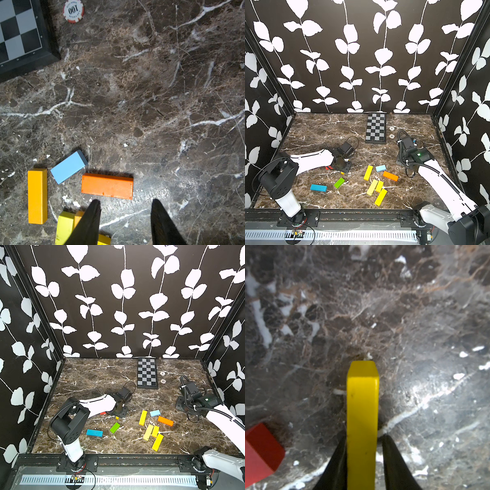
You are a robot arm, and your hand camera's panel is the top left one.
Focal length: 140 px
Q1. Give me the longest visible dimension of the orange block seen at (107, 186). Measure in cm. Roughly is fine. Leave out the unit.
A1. 9

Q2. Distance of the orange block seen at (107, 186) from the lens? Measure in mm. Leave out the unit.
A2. 230

